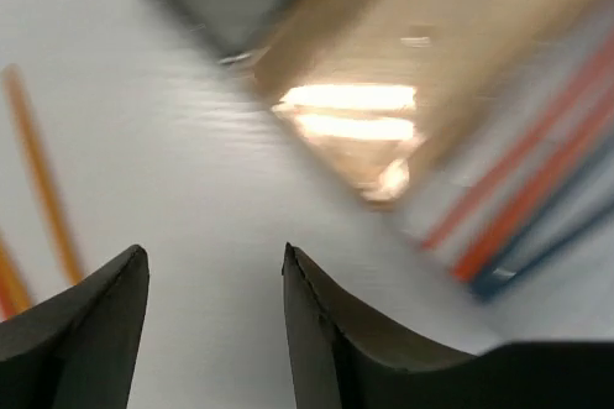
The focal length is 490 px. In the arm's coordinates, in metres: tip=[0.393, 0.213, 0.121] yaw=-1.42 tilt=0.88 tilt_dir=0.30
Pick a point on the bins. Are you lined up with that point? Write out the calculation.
Bins: pixel (434, 50)
Going straight down, the gripper lands at: (260, 231)
Offset right in the picture ≈ 0.085 m
Offset up in the picture ≈ 0.090 m
Picture right, in the arm's axes = (cos(yaw), sin(yaw)) = (cos(-1.42), sin(-1.42)) = (0.150, -0.989)
Picture up, in the arm's axes = (-sin(yaw), cos(yaw)) = (0.989, 0.150)
Move = offset right * picture right + offset up * picture up = 0.085 * (0.150, -0.989) + 0.090 * (0.989, 0.150) = (0.102, -0.071) m
New position = tip + move = (0.393, 0.213) + (0.102, -0.071) = (0.495, 0.142) m
Length of the move = sqrt(0.102^2 + (-0.071)^2) = 0.124 m
Lined up (within 0.02 m)? 0.124 >= 0.02, so no
